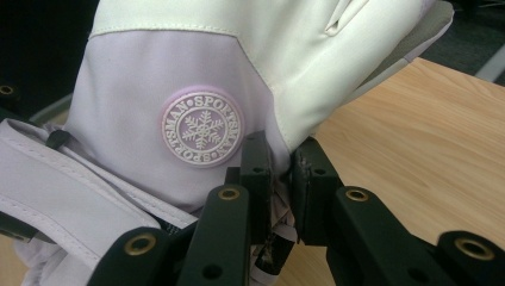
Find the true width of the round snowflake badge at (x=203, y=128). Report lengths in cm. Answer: 2.8 centimeters
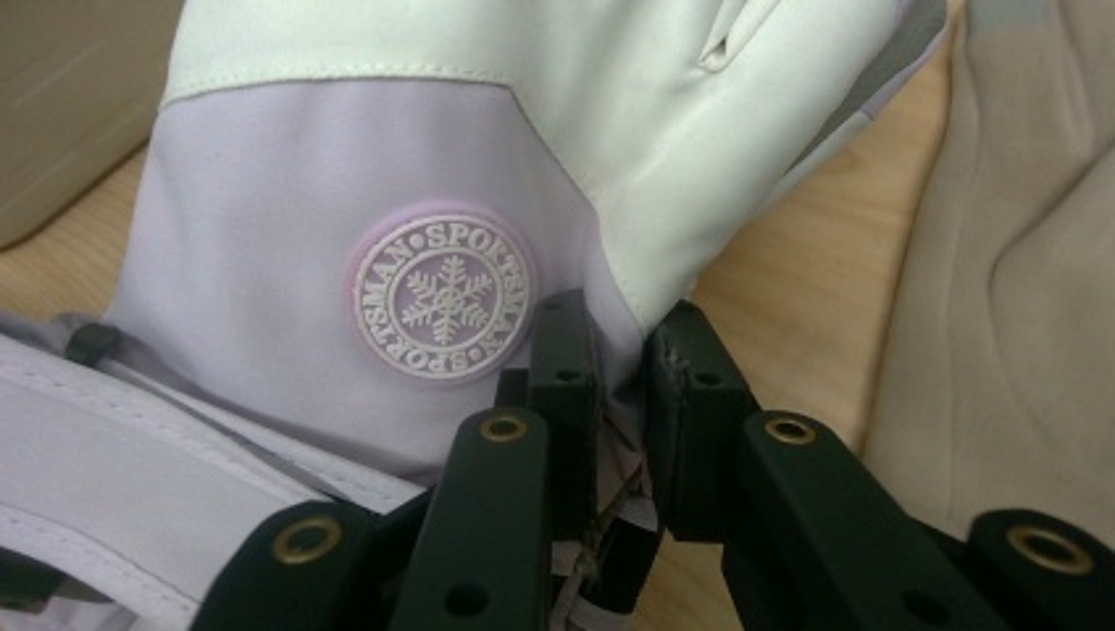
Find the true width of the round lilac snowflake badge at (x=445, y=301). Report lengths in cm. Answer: 2.9 centimeters
